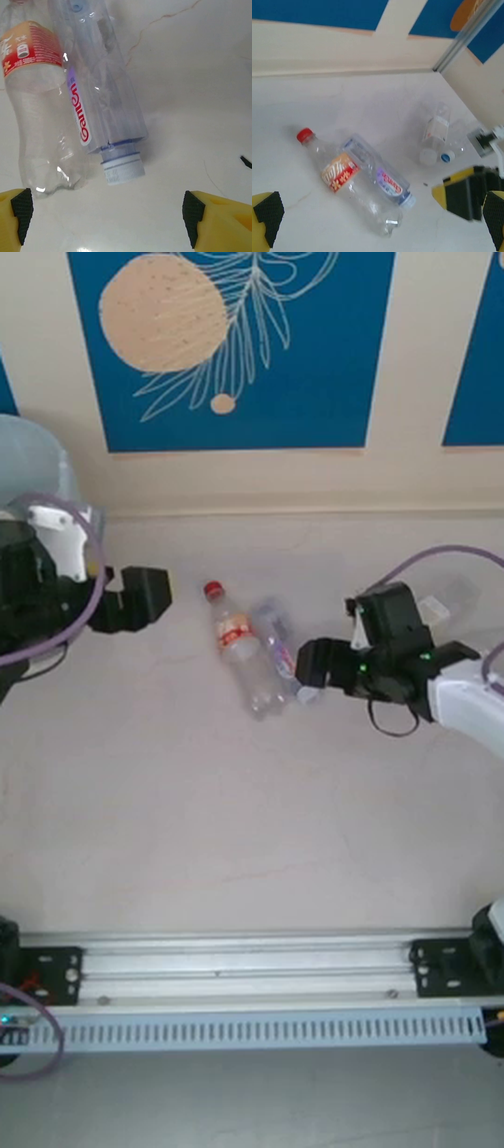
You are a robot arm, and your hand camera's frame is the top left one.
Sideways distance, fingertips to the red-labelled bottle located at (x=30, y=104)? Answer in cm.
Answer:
I'd say 7.4 cm to the left.
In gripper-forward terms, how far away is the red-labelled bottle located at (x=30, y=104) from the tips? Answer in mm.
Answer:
Roughly 116 mm.
